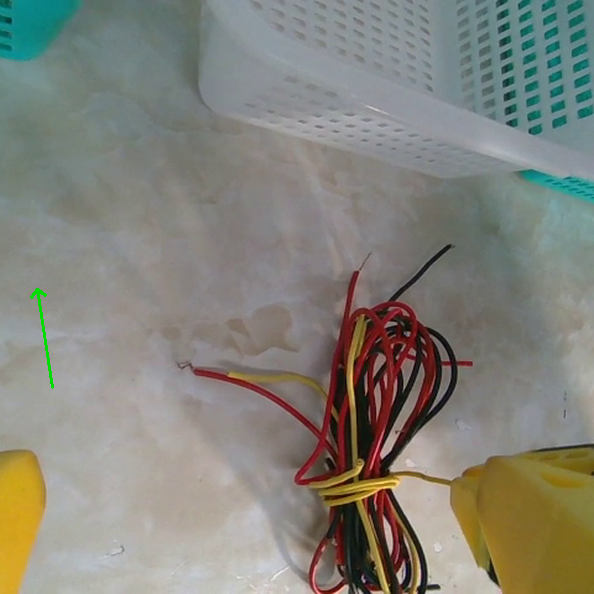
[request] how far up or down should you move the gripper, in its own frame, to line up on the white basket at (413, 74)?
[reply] Up 6.6 centimetres.
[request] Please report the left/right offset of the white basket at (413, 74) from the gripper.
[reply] Right 11.0 centimetres.
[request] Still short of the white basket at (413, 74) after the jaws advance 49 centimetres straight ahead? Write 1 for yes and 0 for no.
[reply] 0
